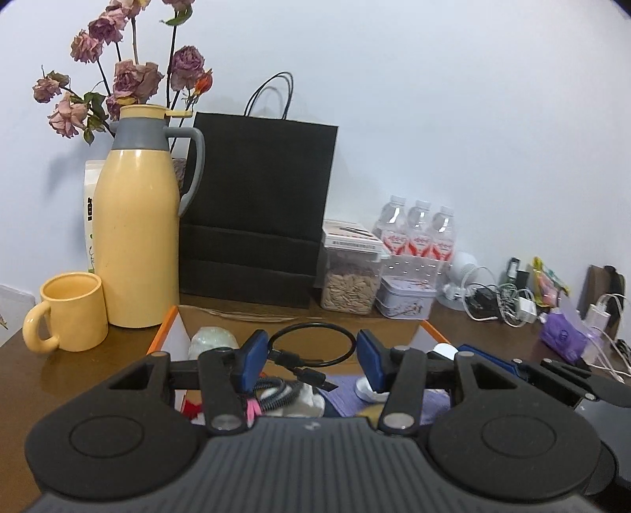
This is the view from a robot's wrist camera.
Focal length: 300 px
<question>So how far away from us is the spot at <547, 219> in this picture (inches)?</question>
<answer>27 in</answer>
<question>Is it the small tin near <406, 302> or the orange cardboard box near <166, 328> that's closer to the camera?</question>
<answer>the orange cardboard box</answer>
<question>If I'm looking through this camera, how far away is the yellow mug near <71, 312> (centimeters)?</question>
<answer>26 cm</answer>
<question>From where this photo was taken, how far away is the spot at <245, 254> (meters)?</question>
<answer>0.50 m</answer>
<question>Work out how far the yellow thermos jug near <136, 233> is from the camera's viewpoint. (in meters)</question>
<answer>0.33 m</answer>
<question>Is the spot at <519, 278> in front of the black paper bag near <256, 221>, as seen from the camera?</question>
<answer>no</answer>
